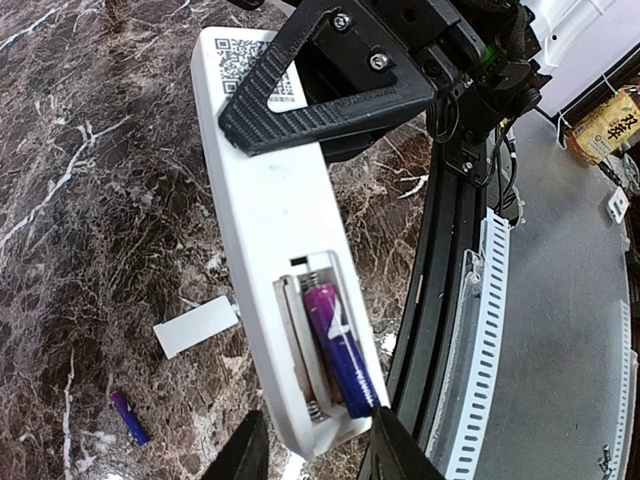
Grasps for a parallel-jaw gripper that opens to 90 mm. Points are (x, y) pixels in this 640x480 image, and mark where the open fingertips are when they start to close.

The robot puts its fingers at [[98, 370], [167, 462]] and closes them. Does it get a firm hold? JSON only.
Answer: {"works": true}

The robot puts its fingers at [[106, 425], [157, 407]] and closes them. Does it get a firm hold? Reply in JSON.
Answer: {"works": true}

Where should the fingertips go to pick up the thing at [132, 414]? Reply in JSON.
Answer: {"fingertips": [[114, 426], [148, 407]]}

